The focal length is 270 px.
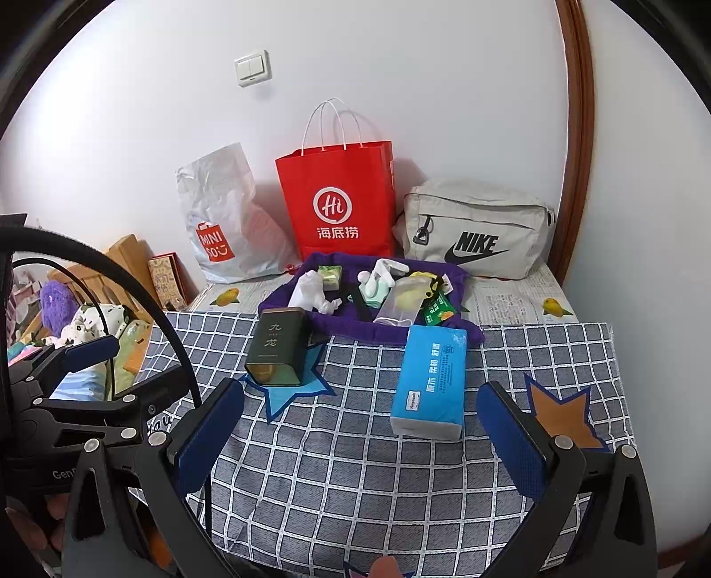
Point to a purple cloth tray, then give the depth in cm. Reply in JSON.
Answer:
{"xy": [275, 302], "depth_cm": 50.4}

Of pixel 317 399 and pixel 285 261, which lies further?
pixel 285 261

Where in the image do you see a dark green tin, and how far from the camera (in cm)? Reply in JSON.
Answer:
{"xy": [277, 349], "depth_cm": 39.3}

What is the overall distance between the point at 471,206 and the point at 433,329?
306mm

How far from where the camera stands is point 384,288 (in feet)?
1.781

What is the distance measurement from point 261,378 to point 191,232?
409 mm

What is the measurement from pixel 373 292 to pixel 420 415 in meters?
0.289

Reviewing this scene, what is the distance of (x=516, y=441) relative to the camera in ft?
0.238

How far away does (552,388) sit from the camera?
0.343 metres

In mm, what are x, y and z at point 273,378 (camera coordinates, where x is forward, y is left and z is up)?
(401, 136, -118)

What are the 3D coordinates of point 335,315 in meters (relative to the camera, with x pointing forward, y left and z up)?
(0.516, 0.047, -0.025)

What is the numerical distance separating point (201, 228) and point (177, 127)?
0.394m

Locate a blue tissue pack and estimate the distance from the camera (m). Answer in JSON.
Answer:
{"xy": [431, 382], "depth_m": 0.326}

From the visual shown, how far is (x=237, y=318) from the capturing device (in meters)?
0.521

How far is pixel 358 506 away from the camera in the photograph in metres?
0.264

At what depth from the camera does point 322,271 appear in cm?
58.0

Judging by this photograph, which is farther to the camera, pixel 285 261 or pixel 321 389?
pixel 285 261

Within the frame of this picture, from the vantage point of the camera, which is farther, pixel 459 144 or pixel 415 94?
pixel 459 144

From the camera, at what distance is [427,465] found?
29.3 cm

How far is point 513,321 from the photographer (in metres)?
0.464
